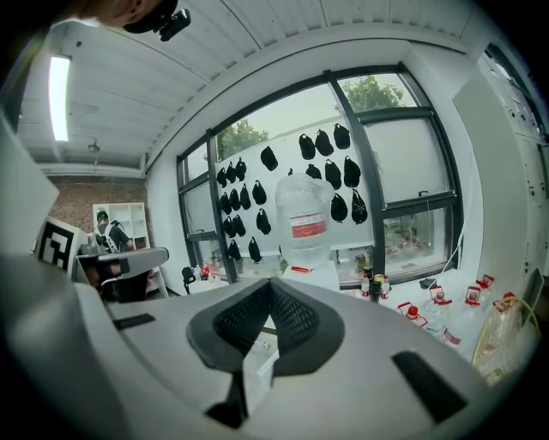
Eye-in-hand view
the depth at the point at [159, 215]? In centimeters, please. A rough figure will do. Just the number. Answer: 188
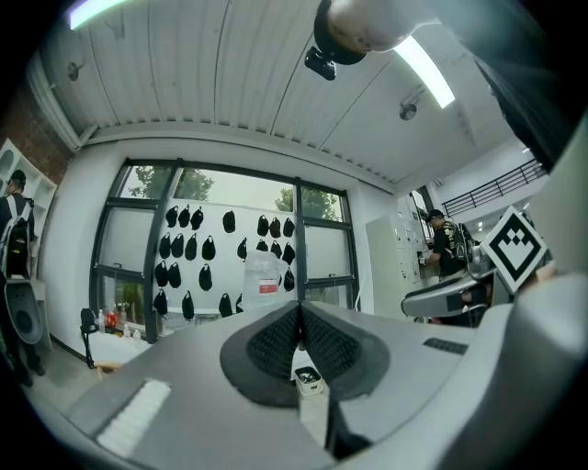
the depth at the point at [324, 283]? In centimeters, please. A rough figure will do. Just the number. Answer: 173
